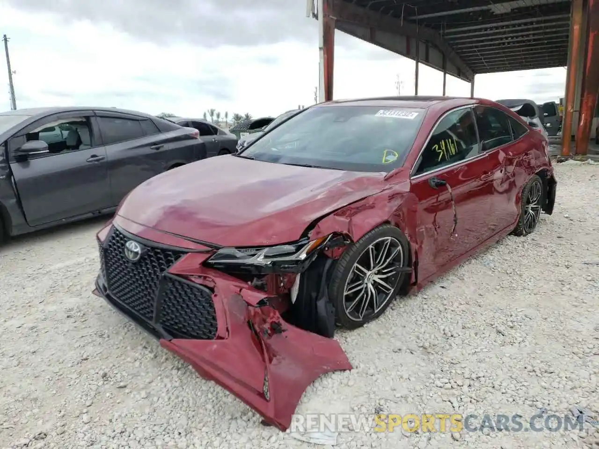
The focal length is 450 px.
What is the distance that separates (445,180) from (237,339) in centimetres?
199

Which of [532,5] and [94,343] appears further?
[532,5]

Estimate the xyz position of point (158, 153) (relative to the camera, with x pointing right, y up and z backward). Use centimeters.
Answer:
(-185, 93, -593)

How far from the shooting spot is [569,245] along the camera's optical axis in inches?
179

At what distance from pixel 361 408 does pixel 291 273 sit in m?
0.75

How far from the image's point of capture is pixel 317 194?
258cm

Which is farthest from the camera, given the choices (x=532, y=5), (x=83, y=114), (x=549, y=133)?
(x=549, y=133)

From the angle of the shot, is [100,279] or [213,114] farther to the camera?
[213,114]

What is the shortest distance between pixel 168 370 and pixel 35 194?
3168 millimetres

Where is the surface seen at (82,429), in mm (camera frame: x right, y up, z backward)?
(-1022, -964, -2115)

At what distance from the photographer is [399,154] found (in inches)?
122

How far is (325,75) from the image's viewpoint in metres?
12.5

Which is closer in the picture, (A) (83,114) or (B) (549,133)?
(A) (83,114)

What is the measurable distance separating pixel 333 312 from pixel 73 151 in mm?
3978

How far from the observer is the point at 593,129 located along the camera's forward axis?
1570 cm

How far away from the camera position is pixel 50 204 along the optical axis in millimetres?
4816

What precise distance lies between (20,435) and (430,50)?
2040 cm

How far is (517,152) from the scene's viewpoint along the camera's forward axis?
14.3 feet

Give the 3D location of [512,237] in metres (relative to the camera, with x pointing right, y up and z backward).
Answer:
(2.27, -0.14, -4.80)

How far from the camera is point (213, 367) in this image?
6.71ft

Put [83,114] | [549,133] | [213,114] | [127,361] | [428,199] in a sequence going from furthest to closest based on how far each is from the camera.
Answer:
[213,114]
[549,133]
[83,114]
[428,199]
[127,361]

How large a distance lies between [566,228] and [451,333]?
10.3ft

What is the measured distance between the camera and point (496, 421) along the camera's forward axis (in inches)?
84.1
